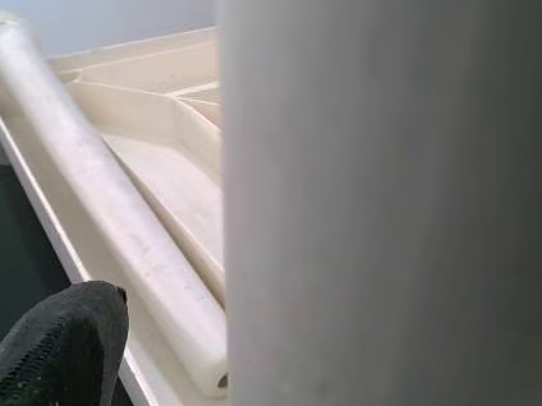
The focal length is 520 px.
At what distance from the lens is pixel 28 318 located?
0.077 meters

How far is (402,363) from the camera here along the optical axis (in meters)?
0.068

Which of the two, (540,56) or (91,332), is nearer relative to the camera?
(540,56)

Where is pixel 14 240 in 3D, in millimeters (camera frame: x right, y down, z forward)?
(-166, 24, 325)

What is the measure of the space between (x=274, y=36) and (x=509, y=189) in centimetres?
3.0

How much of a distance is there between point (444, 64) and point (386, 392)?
0.044m

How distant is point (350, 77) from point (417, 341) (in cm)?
3.3

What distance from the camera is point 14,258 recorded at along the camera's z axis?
30.7cm

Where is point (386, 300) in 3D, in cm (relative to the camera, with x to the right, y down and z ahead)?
(1.5, 1.3, 6.7)

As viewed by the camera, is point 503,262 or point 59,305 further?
point 59,305

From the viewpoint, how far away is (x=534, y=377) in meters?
0.065

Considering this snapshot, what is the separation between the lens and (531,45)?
0.175ft

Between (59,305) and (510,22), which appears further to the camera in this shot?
(59,305)

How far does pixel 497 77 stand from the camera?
0.054 metres

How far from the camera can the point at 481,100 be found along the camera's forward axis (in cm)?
5.4

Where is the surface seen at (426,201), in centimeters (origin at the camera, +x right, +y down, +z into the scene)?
(1.7, 0.0, 6.0)

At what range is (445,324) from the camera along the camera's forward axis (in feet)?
0.206

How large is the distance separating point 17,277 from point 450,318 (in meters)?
0.286

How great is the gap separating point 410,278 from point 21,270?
0.288 m

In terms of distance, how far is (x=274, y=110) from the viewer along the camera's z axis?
0.064 meters

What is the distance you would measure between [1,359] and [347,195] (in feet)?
0.165
